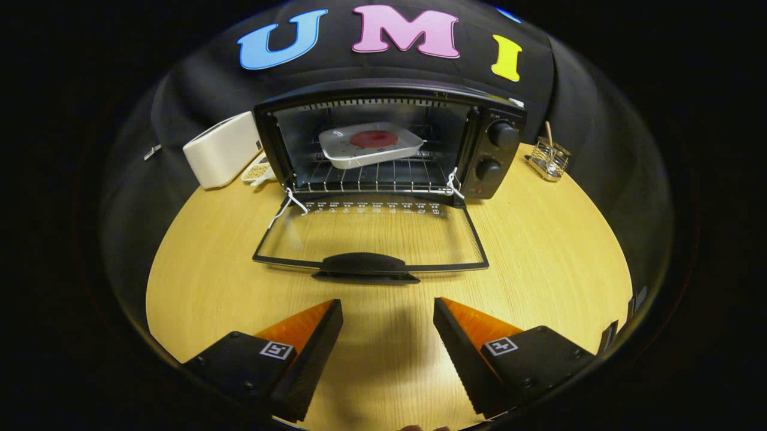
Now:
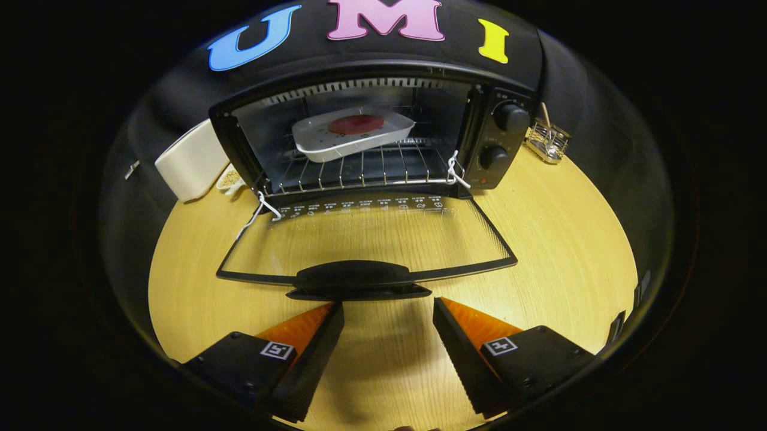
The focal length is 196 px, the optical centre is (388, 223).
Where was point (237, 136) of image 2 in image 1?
[276, 135]
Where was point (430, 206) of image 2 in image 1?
[429, 212]
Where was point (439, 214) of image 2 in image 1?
[436, 219]
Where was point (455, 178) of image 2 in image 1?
[453, 190]
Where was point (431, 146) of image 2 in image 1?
[435, 159]
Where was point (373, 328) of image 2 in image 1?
[373, 309]
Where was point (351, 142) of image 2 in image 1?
[369, 155]
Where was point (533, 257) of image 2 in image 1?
[522, 263]
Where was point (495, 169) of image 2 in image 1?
[489, 180]
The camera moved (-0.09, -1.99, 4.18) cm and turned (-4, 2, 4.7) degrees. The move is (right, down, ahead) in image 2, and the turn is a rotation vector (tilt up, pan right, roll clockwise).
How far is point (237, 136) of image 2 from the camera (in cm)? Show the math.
Same point in image 1: (276, 135)
Lens distortion: too large to triangulate
Depth ≈ 13.5 cm
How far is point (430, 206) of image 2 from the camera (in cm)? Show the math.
Same point in image 1: (429, 212)
Lens distortion: small
With the camera's turn undone = (429, 212) rotated by (4, -2, -4.7) degrees = (421, 195)
Shift in y = 195 - 206 = -11 px
Pixels from centre = 195 - 223 = -28 px
Depth = (focal length · move down - pixels from centre · move ahead) / shift = (196 · (-1.99) - (-28) · 4.18) / (-11) = (-390.04 - (-117.04)) / (-11) = -273 / (-11) = 24.8 cm
